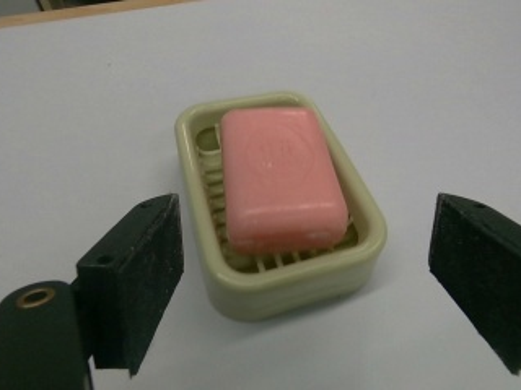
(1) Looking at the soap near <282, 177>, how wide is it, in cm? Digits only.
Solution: 5.3
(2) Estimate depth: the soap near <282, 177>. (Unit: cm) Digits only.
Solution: 16.1
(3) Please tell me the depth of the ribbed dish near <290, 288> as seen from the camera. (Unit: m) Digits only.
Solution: 0.150
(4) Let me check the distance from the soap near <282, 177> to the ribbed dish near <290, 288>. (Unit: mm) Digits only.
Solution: 49
